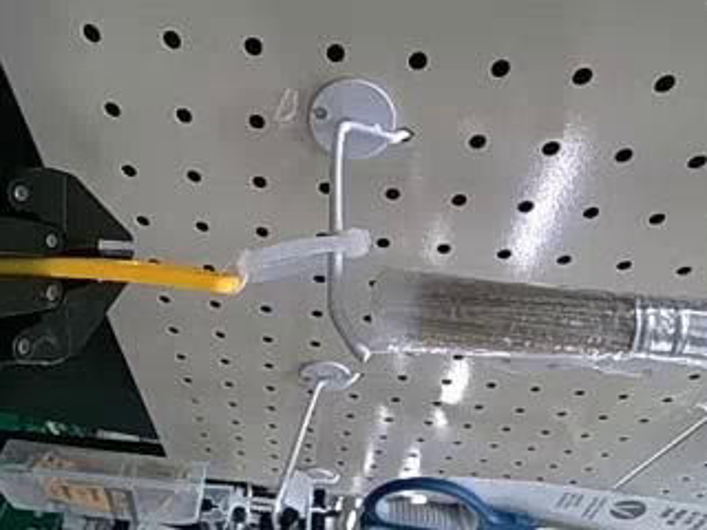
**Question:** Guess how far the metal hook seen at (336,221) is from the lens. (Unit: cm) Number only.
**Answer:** 14.8

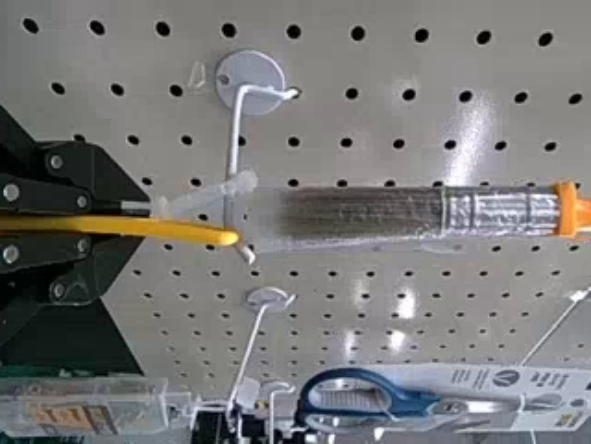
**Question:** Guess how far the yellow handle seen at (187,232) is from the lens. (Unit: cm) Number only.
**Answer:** 12.5

